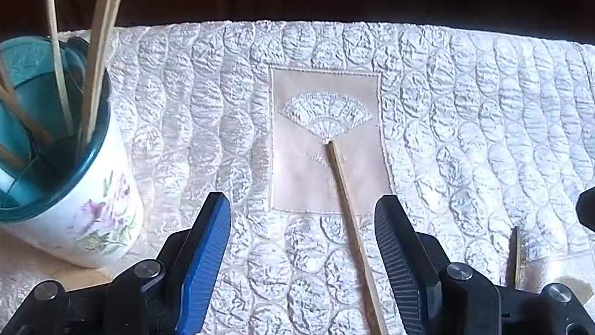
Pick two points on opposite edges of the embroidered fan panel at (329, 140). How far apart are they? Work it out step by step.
Real size ~ 9.8 cm
Endpoints: (271, 141), (382, 140)
Size in pixels = sqrt((382 - 271)**2 + (141 - 140)**2) = 111 px
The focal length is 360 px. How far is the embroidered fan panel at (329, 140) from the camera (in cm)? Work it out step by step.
Depth = focal length * real size / size in pixels = 360 * 9.8 / 111 = 31.8 cm
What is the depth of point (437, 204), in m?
0.279
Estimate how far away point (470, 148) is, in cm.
31.2
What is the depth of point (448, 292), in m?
0.073
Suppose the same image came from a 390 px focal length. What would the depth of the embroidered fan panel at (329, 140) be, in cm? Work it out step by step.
Depth = focal length * real size / size in pixels = 390 * 9.8 / 111 = 34.4 cm
